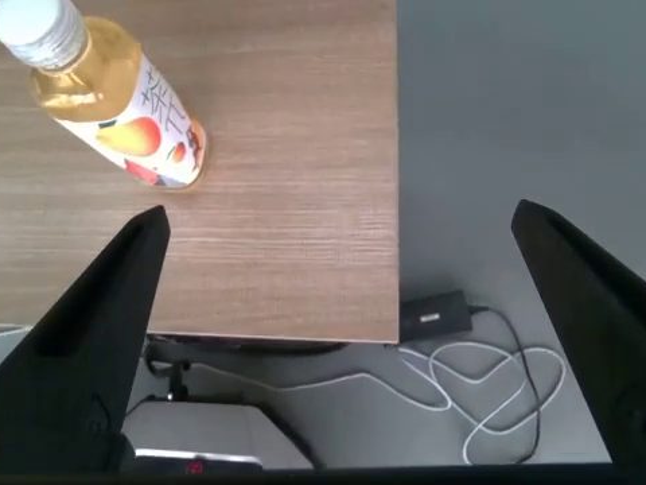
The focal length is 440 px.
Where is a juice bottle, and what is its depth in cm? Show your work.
Location: (100, 88)
Edges: (64, 126), (139, 43)
Span in the image = √((139 − 64)² + (126 − 43)²) = 112 px
Physical span ≈ 6.9 cm
Distance = focal length × physical span / span in the image = 440 × 6.9 / 112 = 27.1 cm
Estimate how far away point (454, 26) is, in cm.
121.2
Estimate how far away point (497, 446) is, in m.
0.917
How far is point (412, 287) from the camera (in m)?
1.033
